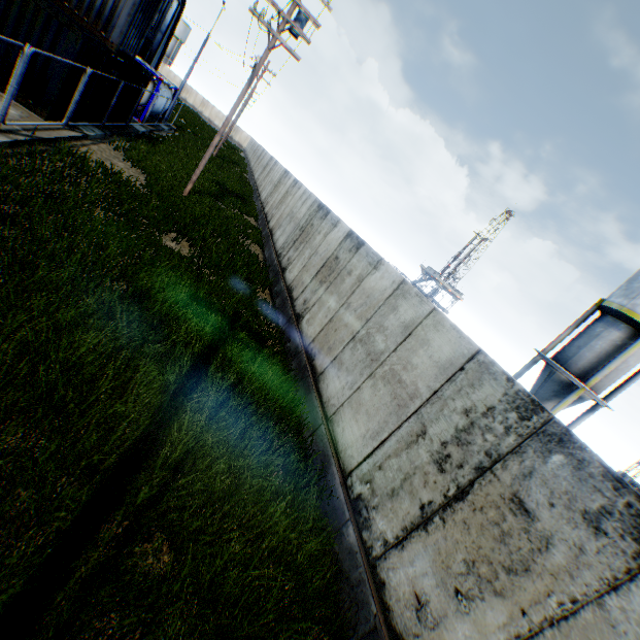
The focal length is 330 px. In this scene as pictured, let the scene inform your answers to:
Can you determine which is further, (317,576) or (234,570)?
(317,576)

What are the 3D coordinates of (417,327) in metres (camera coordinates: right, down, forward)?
(1.68, 0.12, 5.65)

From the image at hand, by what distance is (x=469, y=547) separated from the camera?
3.53 m

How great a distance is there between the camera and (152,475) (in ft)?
13.0

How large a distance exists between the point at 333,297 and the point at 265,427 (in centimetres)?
387

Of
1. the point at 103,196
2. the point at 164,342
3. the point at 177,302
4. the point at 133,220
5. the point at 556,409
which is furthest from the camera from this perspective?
the point at 556,409

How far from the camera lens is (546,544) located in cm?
306

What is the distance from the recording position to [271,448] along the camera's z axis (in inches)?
222

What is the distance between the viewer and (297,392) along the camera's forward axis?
25.0 ft

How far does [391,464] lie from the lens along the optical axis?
4780mm

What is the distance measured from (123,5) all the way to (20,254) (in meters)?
12.3

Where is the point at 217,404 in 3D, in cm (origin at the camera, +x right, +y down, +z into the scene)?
(-170, 141, 548)

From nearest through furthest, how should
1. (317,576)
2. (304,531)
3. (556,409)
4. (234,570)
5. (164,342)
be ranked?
(234,570)
(317,576)
(304,531)
(164,342)
(556,409)

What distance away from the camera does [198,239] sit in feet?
36.3

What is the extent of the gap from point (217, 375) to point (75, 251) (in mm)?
3654

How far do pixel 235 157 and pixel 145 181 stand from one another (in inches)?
1560

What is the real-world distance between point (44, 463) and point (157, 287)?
424cm

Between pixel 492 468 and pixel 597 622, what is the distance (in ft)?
4.39

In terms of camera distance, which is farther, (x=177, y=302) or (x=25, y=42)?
(x=25, y=42)

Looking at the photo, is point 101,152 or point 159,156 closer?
point 101,152

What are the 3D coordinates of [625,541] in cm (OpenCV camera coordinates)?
(247, 180, 269)

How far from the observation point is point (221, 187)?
70.1 ft

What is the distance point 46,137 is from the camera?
9.95 meters
